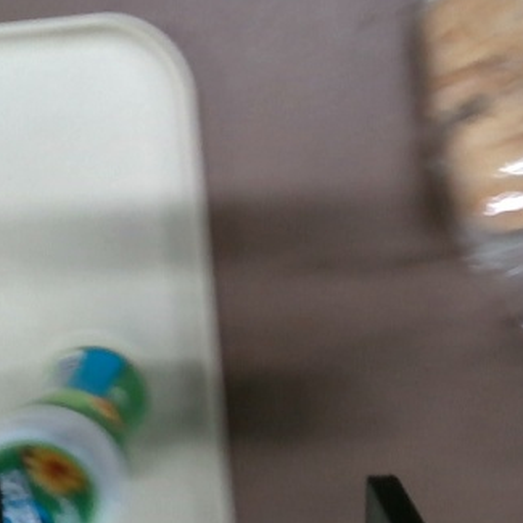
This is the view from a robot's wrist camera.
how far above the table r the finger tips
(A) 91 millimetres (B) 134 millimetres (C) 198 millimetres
(B)
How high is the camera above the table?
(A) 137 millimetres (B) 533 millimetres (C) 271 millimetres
(C)
